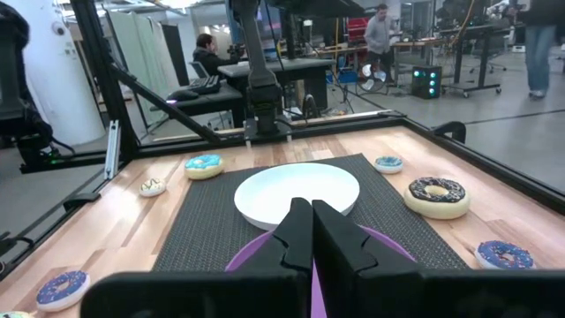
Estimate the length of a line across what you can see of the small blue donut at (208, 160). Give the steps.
True span ≈ 7.3 cm
Edges: (185, 166), (220, 157)
Apparent span = √((220 − 185)² + (166 − 157)²) = 36 px
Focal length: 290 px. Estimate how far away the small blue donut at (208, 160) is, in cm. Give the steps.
Depth = focal length × true span / apparent span = 290 × 7.3 / 36 = 58.8 cm
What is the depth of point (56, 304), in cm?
29.8
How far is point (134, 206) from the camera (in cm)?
50.8
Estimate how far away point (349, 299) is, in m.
0.06
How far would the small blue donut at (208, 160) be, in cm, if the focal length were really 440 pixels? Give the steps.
Depth = focal length × true span / apparent span = 440 × 7.3 / 36 = 89.2 cm
